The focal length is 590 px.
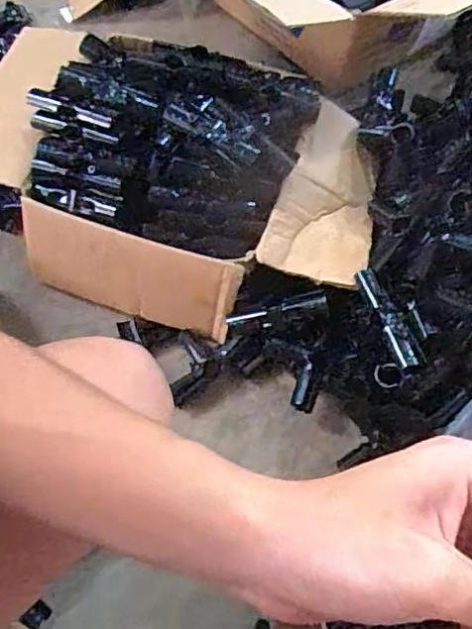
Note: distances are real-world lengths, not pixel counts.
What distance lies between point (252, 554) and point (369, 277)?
20.79 inches

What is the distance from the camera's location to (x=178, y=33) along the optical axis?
3.318 ft

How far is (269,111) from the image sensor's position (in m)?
0.732

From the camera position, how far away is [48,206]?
74.6 centimetres

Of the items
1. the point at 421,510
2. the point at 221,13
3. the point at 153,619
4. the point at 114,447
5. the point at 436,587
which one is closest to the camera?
the point at 436,587

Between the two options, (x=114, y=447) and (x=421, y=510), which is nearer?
(x=421, y=510)

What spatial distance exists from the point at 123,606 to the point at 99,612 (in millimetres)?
29

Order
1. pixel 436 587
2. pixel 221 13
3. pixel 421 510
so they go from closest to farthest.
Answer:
pixel 436 587, pixel 421 510, pixel 221 13

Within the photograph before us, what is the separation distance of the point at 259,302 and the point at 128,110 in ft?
0.968

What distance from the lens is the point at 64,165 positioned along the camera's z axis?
2.424 ft

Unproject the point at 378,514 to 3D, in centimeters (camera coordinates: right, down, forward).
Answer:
(5.3, 7.4, 23.0)

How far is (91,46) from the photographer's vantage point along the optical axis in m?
0.794

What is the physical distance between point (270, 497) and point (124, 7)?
3.255 ft

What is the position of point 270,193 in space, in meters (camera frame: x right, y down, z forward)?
(0.042, -0.151, 0.723)

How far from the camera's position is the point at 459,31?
0.928 meters

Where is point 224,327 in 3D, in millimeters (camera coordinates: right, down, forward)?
(-16, 16, 791)

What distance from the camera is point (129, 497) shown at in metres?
0.263

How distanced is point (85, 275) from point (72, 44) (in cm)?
33.5

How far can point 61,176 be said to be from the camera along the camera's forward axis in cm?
74.2

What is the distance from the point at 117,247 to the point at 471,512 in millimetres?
576

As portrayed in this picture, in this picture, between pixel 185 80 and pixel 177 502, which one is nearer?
pixel 177 502

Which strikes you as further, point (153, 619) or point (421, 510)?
point (153, 619)

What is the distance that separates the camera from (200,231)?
719mm
